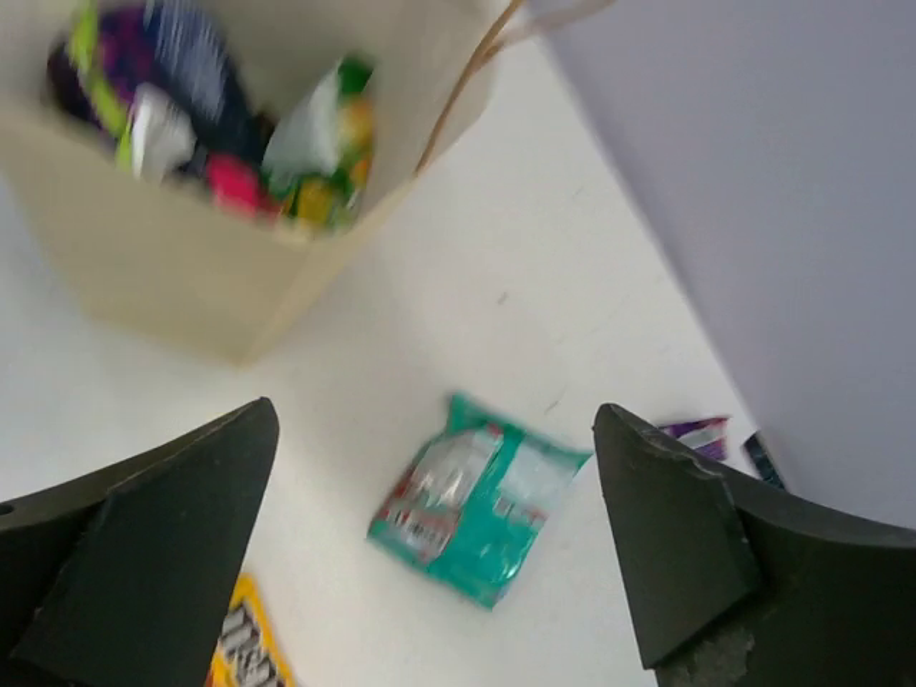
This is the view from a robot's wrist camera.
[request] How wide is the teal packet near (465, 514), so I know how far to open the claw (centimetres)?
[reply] 11.4 cm
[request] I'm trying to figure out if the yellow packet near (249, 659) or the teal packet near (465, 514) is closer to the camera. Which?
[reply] the yellow packet
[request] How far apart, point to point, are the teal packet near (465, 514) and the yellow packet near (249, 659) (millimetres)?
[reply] 180 mm
